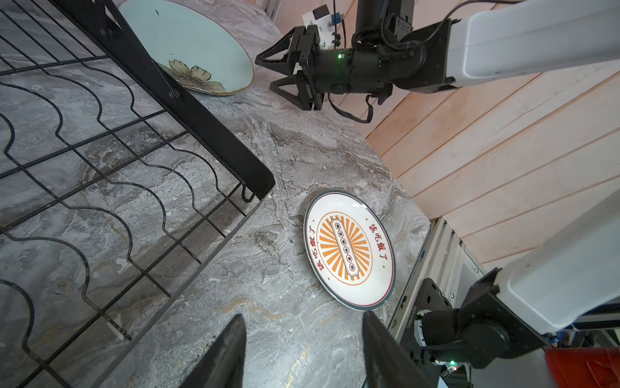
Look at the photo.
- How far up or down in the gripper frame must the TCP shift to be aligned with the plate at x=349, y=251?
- down 137 millimeters
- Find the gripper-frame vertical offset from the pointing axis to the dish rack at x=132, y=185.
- up 4 millimeters
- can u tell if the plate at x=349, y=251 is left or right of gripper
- right
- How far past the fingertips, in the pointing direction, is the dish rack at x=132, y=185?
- about 140 millimeters
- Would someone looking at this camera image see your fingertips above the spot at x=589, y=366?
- yes
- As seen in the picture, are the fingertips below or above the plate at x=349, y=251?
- below
